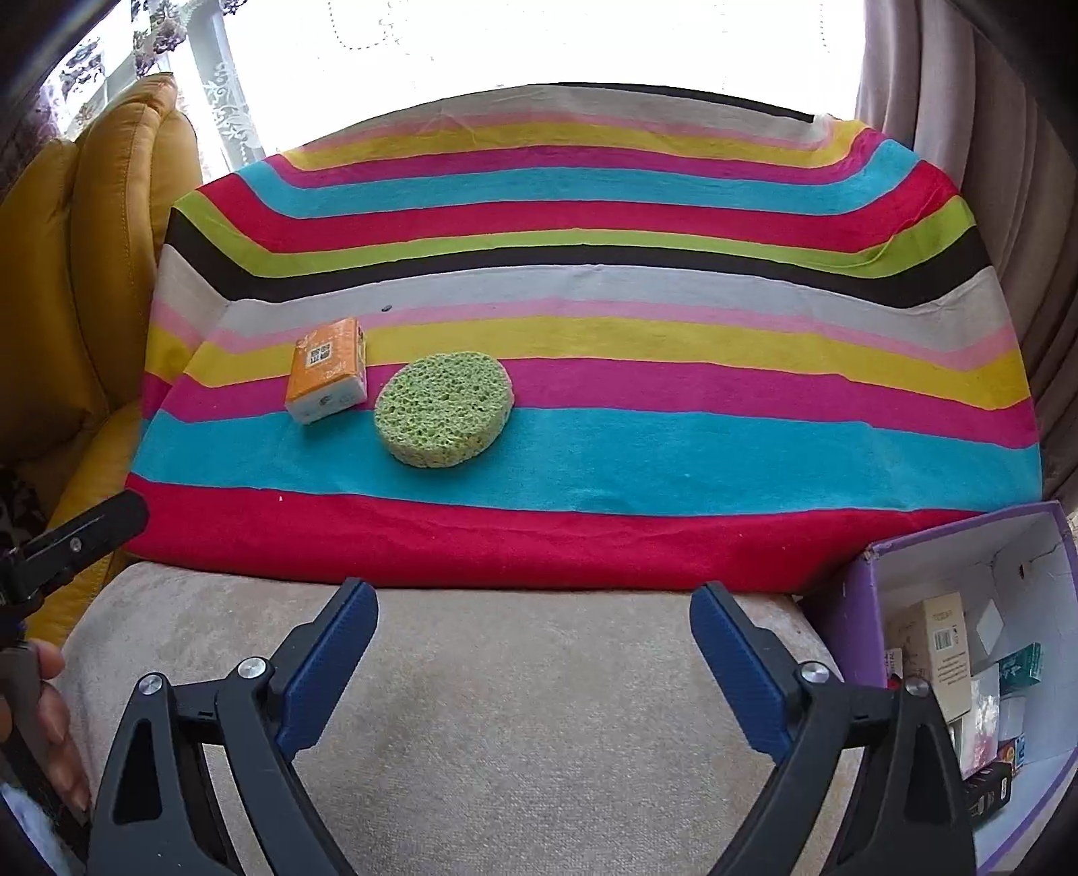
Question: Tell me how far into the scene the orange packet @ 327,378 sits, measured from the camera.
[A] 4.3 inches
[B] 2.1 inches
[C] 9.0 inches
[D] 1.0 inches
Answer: C

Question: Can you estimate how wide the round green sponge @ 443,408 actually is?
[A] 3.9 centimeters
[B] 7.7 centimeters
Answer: B

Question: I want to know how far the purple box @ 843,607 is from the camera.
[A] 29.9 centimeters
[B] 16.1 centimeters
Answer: B

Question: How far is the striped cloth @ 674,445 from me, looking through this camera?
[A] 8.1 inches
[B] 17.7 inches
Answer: A

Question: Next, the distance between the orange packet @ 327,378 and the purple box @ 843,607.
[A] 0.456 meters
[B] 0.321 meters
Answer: B

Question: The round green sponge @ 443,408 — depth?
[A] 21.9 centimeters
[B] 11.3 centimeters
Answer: A

